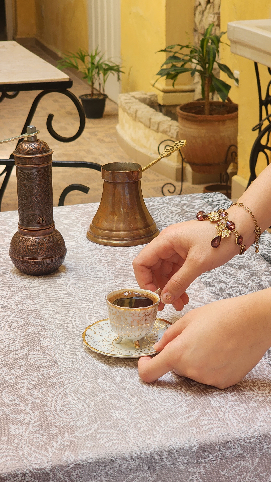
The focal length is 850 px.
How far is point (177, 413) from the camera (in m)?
0.93
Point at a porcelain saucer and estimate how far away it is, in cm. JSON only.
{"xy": [126, 347], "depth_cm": 104.3}
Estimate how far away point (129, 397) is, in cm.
95.5
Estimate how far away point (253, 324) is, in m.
0.95
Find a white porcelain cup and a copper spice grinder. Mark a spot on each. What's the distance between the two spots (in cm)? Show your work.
White porcelain cup: pixel (132, 316), depth ≈ 101.7 cm
Copper spice grinder: pixel (36, 209), depth ≈ 122.7 cm
Gap across the image ≈ 19.5 cm
Depth gap = 122.7 − 101.7 = 21.0 cm
Total distance = √(gap across the image² + depth gap²) = √(19.5² + 21.0²) = 28.7 cm
